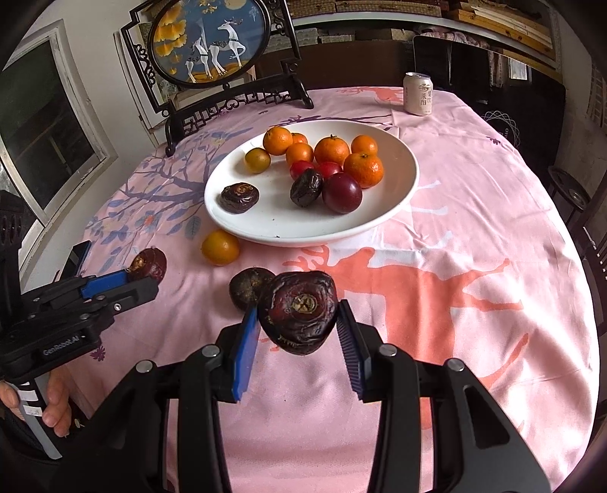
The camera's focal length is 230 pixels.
Quick check: how far is the shrivelled dark-red fruit at (300, 311) from the surface at (164, 150)? I need it in centimeters. 64.9 cm
Who's closer to the camera, the surface at (223, 154) or the shrivelled dark-red fruit at (300, 311)? The shrivelled dark-red fruit at (300, 311)
Along the camera's viewing axis, how much farther is the surface at (164, 150) than the surface at (172, 268)? I need it in centimeters. 29.3 cm
Distance of the surface at (120, 138) from the lens? I need it in centimeters. 97.9 cm
For this image, determine the depth of the surface at (211, 148). I need it in centimeters. 43.5 cm
Report the depth value at the surface at (129, 319). I need it in centimeters. 20.6 cm
Measure the surface at (172, 268) to the surface at (211, 148), straight line. I need it in centimeters. 30.4 cm
